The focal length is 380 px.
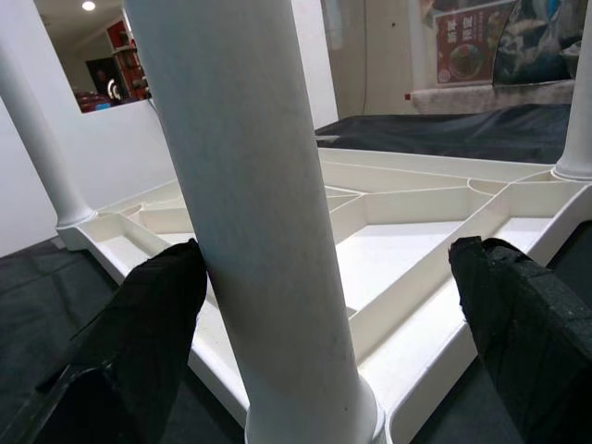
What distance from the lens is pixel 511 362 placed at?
7.5 centimetres

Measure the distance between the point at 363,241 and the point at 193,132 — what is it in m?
0.249

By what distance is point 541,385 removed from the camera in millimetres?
67

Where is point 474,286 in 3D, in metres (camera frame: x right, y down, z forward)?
(0.044, 0.017, 0.088)

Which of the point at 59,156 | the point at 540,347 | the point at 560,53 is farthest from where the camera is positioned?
the point at 560,53

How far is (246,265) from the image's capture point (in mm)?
89

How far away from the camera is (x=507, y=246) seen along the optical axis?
0.089 metres

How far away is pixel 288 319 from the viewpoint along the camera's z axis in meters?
0.092

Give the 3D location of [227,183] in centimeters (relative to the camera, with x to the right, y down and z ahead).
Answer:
(-1.4, -0.8, 8.3)

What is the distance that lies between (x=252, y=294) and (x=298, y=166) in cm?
3.3

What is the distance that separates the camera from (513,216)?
29.7 cm

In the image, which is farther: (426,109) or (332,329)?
(426,109)

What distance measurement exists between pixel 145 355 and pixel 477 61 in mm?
1076

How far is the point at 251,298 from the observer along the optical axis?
92mm

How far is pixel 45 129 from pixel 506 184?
1.770ft

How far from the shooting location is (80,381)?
0.056 meters

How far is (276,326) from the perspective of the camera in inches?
3.65

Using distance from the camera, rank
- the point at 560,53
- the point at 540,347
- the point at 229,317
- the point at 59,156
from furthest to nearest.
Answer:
the point at 560,53
the point at 59,156
the point at 229,317
the point at 540,347

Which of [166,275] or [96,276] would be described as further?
[96,276]

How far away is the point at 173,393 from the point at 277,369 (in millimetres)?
29

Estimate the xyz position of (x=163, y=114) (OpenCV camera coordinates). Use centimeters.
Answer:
(-2.9, -2.3, 8.4)

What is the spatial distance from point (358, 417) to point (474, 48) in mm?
1040

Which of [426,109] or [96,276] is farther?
[426,109]
